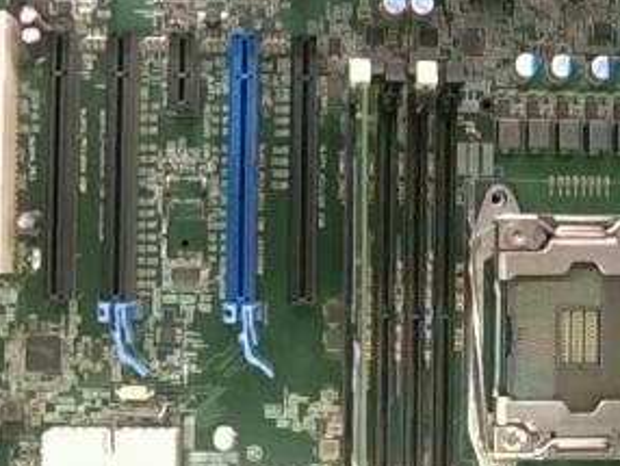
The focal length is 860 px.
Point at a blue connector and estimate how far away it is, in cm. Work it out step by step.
Pixel: (241, 235)
Endpoints: (233, 35), (248, 360)
Apparent size = sqrt((248 - 233)**2 + (360 - 35)**2) = 325 px
Real size ~ 10.8 cm
Distance from the camera = focal length * real size / apparent size = 860 * 10.8 / 325 = 28.6 cm
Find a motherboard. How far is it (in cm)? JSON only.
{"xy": [367, 224], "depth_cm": 29.4}
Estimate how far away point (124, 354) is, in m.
0.276
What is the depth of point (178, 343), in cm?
29.2
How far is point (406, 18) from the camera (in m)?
0.298
